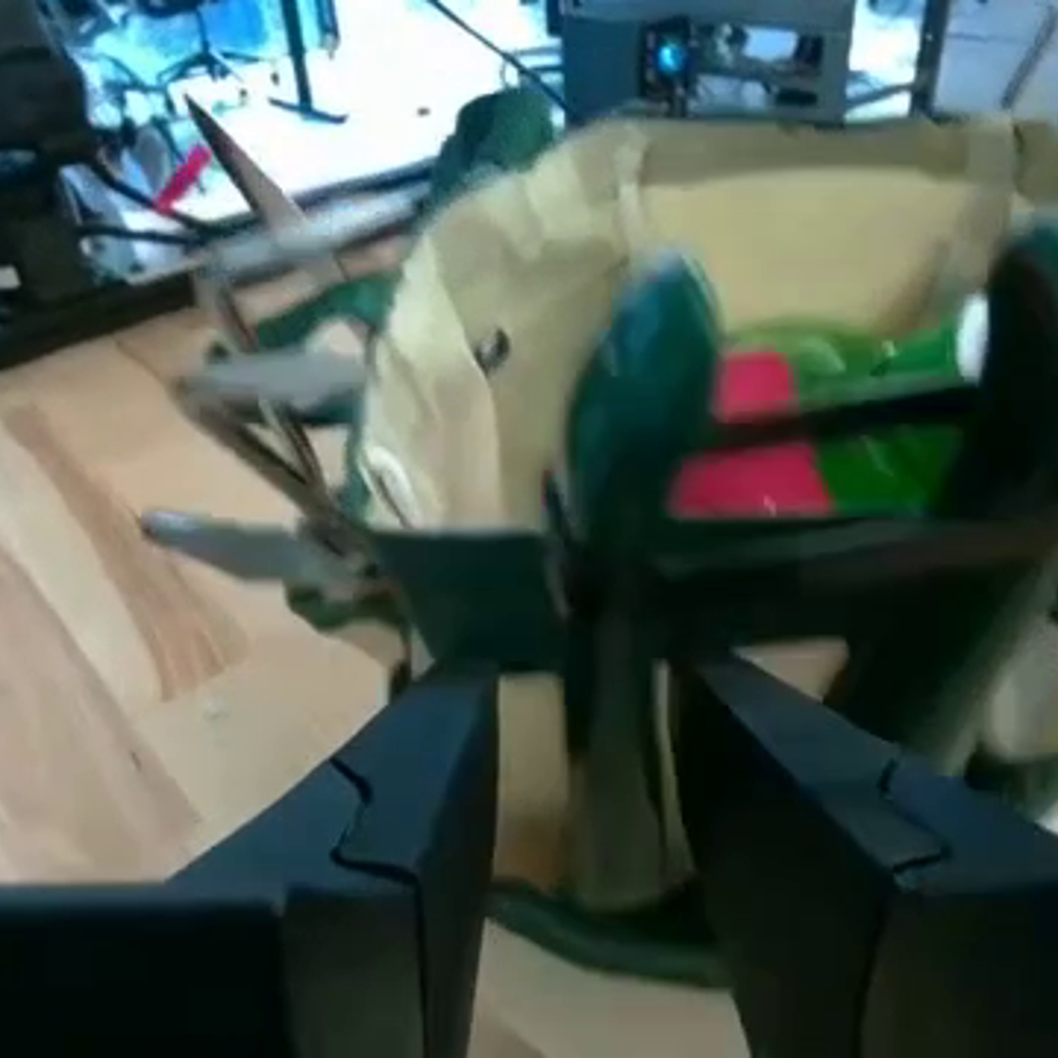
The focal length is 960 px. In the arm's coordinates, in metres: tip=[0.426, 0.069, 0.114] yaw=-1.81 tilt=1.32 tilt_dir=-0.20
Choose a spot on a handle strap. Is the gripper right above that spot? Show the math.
Handle strap: at (612, 636)
Spot straight below the gripper: below the image
Gap right in the image ≈ 0.001 m
Gap up in the image ≈ -0.016 m, after correcting for the viewing angle (in raw pixels, the point is above the landing spot)
Image right, in the arm's axes = (cos(yaw), sin(yaw)) = (cos(-1.81), sin(-1.81)) = (-0.237, -0.972)
Image up, in the arm's axes = (-sin(yaw), cos(yaw)) = (0.972, -0.237)
Move = gap right * image right + gap up * image up = 0.001 * (-0.237, -0.972) + (-0.016) * (0.972, -0.237) = (-0.016, 0.003) m
Target = tip + move = (0.426, 0.069) + (-0.016, 0.003) = (0.410, 0.072) m
Length of the move = sqrt((-0.016)^2 + 0.003^2) = 0.016 m
Lined up (within 0.02 m)? 0.016 < 0.02, so yes
